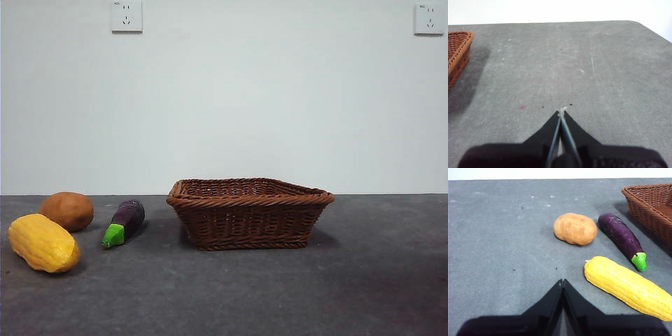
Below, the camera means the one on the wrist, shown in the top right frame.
Q: Is it a move to the right to line the TCP up with the woven basket at (457, 51)?
A: No
B: Yes
A: A
Q: Tell me the distance from the viewpoint to the woven basket at (457, 51).
A: 7.2 centimetres
B: 15.4 centimetres
C: 33.0 centimetres
A: C
